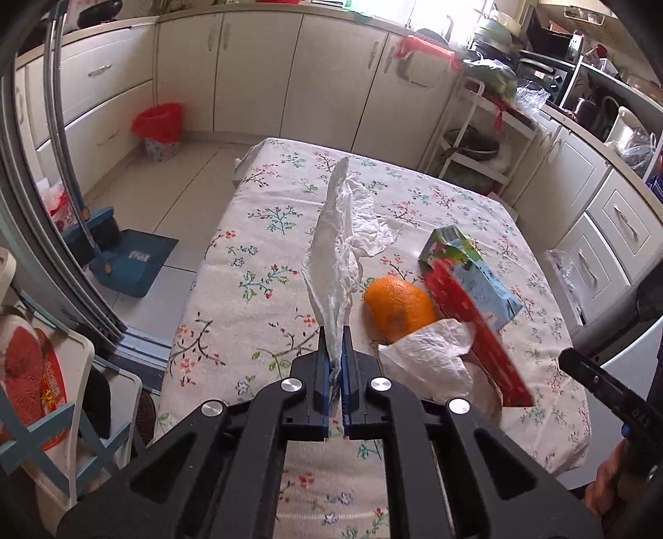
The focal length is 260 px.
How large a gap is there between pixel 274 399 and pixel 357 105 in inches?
48.31

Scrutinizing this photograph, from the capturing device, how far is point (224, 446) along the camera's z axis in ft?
0.184

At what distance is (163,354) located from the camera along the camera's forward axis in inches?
19.96

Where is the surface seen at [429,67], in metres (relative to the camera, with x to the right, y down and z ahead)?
(0.396, -0.805, 0.720)

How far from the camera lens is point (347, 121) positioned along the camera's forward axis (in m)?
1.065

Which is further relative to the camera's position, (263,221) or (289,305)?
(263,221)

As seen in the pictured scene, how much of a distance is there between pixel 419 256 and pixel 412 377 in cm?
15.3

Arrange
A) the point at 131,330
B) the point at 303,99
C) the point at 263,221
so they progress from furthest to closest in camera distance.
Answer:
the point at 303,99 > the point at 131,330 > the point at 263,221

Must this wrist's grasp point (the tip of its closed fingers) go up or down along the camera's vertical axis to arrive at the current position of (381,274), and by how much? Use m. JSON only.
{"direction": "up", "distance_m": 0.030}

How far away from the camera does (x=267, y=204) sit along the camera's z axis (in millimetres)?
271

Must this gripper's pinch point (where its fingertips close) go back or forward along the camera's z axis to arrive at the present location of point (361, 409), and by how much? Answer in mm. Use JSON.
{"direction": "back", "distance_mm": 61}

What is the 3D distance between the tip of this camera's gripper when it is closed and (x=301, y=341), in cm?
6.2

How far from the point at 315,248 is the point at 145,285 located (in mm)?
688

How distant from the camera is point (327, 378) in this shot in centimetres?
8.4

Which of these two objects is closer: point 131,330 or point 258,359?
point 258,359

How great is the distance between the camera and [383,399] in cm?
7.0

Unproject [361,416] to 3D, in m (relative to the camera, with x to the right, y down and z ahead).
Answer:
(0.009, 0.043, 0.067)

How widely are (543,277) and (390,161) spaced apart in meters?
1.057

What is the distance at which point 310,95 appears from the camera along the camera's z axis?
0.966 metres

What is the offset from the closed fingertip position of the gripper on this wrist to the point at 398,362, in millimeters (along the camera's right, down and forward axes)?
(47, 28, 31)

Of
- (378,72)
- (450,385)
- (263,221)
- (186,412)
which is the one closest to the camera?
(186,412)

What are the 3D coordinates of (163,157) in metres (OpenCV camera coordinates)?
(-0.814, -0.552, 0.970)

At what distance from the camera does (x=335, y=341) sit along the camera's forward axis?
0.097 metres

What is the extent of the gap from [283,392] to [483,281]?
22.1 centimetres

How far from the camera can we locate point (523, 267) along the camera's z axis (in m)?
0.329

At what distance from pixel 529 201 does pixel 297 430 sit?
1.216 m

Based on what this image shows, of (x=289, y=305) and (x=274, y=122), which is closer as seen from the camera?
(x=289, y=305)
